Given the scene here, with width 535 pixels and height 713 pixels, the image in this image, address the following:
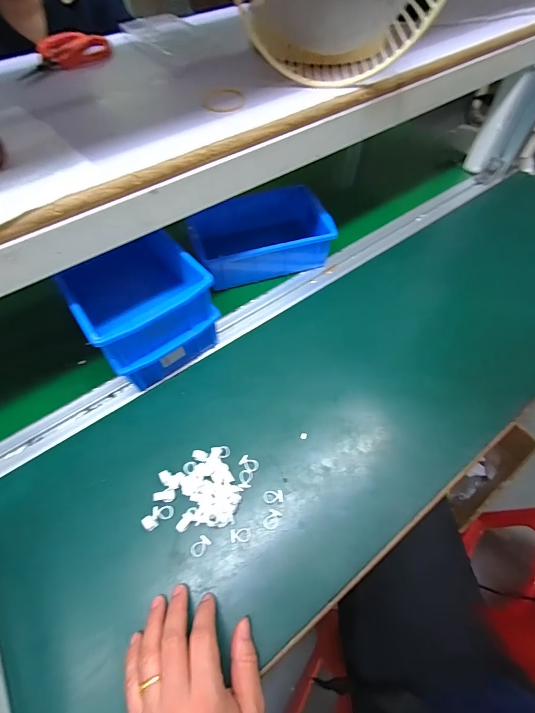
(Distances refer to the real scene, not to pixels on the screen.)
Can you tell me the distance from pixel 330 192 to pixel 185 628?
0.91 meters

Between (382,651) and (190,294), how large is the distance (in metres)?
0.46

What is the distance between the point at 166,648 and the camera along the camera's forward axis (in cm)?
26.9

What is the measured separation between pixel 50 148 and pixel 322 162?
2.269 ft

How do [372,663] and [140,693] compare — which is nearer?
[140,693]

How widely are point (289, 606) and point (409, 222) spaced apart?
0.60m

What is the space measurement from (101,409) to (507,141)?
0.79 metres

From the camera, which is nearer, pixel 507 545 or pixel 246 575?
pixel 246 575

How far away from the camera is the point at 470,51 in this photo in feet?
1.40

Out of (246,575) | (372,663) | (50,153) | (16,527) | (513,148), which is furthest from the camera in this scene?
(513,148)

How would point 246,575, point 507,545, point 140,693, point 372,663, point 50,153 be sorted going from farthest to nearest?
point 507,545, point 372,663, point 246,575, point 50,153, point 140,693

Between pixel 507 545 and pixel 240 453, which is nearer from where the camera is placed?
pixel 240 453

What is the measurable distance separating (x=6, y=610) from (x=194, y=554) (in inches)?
7.83

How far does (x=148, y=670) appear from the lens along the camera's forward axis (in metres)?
0.27

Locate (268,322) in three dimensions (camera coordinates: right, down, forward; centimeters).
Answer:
(0.1, -4.8, 48.2)

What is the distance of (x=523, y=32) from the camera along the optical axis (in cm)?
45.7

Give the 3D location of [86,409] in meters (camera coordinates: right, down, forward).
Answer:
(-0.220, 0.064, 0.418)

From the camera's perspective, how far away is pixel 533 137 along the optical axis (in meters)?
0.61

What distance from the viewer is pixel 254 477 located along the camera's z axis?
365 millimetres

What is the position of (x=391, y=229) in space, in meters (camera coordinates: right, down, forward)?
(0.214, -0.219, 0.592)

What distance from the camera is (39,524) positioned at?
0.37m

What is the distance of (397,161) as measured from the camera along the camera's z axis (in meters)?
0.81

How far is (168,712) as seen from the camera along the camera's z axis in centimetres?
24.5
